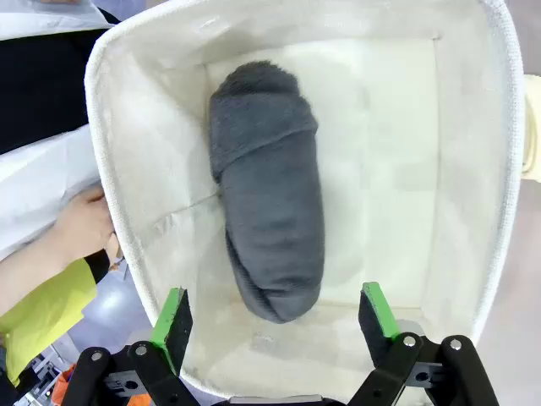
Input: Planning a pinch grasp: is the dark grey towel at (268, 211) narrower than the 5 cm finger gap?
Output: no
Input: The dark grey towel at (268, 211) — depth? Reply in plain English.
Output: The dark grey towel at (268, 211) is at a depth of 21.6 cm.
